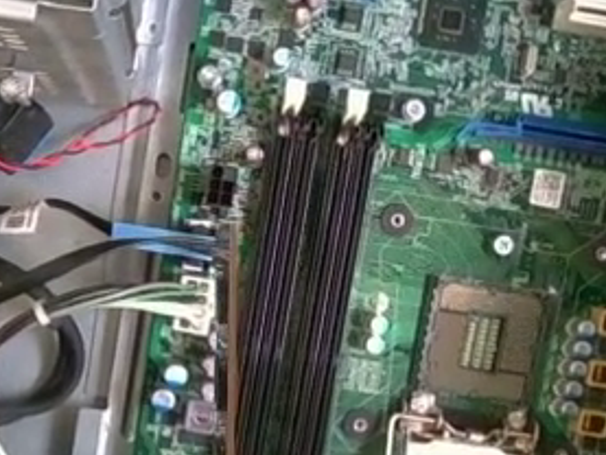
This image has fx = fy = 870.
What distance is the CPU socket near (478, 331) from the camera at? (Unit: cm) 32 cm
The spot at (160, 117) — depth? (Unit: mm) 311 mm
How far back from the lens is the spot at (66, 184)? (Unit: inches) 12 in
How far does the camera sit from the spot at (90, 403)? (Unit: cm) 31 cm
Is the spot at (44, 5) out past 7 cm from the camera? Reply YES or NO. YES
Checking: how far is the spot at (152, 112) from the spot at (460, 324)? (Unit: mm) 134 mm
